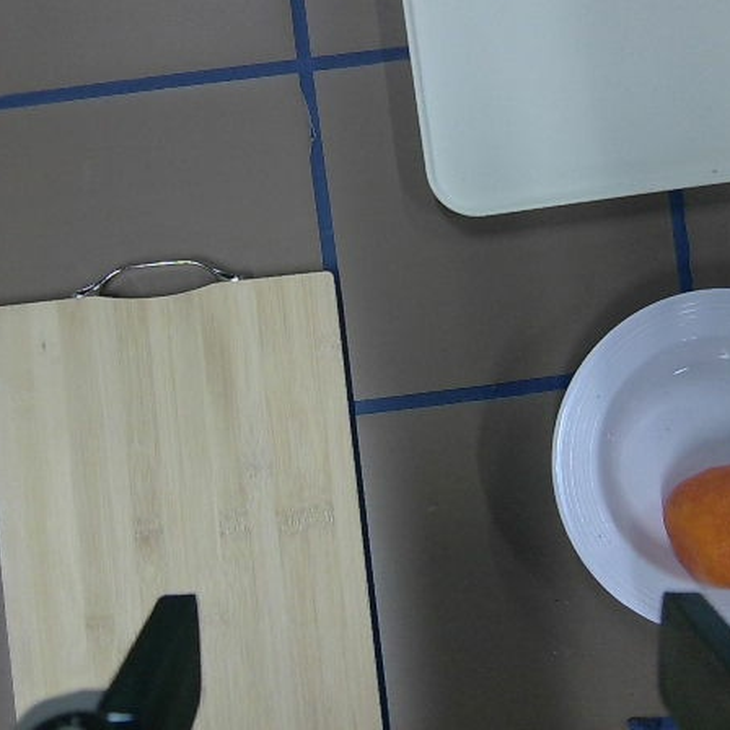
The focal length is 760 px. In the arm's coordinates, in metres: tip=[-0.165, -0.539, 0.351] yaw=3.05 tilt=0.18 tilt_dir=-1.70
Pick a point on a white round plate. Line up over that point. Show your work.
White round plate: at (712, 378)
Going straight down, the gripper lands at: (385, 459)
Error right in the image ≈ 0.219 m
Error up in the image ≈ 0.050 m
Image right, in the arm's axes = (cos(yaw), sin(yaw)) = (cos(3.05), sin(3.05)) = (-0.996, 0.091)
Image up, in the arm's axes = (-sin(yaw), cos(yaw)) = (-0.091, -0.996)
Move = error right × image right + error up × image up = 0.219 × (-0.996, 0.091) + 0.050 × (-0.091, -0.996) = (-0.223, -0.030) m
Target = tip + move = (-0.165, -0.539) + (-0.223, -0.030) = (-0.388, -0.569) m
Length of the move = √((-0.223)² + (-0.030)²) = 0.225 m
Lined up to begin with (within 0.02 m)? 0.225 ≥ 0.02, so no
